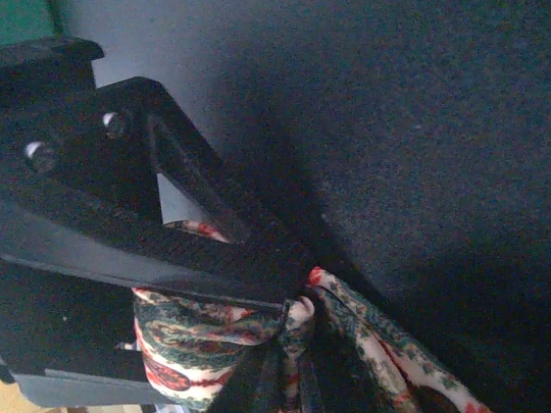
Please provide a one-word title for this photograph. Gripping
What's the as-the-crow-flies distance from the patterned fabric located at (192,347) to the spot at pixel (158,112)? 6.4cm.
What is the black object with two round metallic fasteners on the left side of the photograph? It is part of a robotic or hand-held gripper.
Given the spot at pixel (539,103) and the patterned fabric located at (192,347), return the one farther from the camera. The patterned fabric located at (192,347).
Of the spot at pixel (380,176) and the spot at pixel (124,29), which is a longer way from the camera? The spot at pixel (124,29).
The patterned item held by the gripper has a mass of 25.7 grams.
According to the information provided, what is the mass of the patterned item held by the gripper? 25.7 grams
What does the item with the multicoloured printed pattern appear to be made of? Cloth
